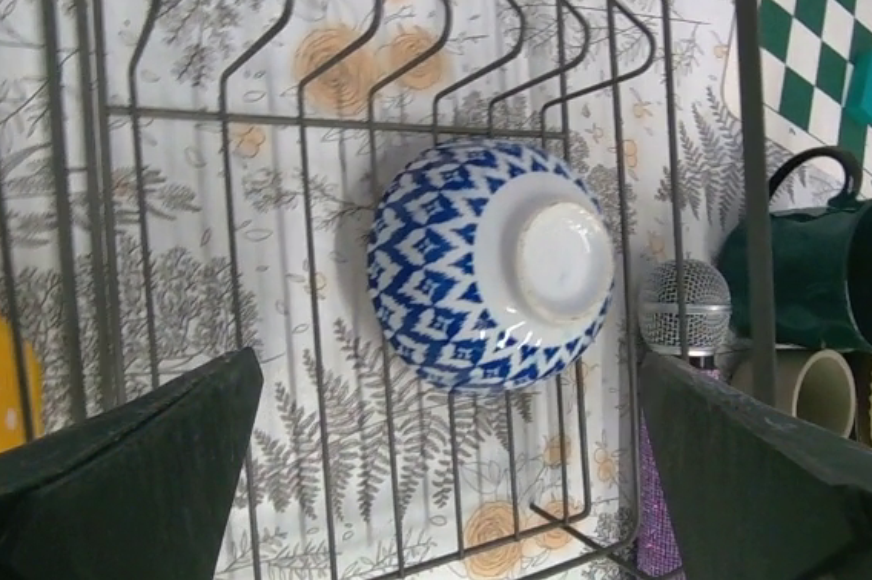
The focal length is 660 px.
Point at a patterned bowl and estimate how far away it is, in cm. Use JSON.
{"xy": [488, 244], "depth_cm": 24.7}
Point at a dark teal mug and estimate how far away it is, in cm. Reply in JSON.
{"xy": [845, 244], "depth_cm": 35.0}
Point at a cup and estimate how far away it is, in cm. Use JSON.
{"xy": [814, 375], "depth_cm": 41.7}
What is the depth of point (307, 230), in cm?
26.0
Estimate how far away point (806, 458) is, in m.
0.08
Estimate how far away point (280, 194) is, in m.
0.28
